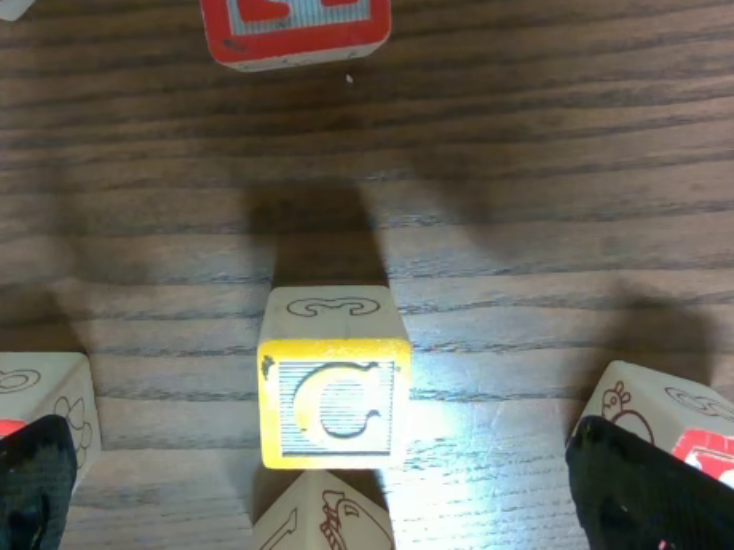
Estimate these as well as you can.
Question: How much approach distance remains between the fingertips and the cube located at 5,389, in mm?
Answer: 20

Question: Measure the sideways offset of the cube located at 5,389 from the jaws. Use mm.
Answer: left: 69

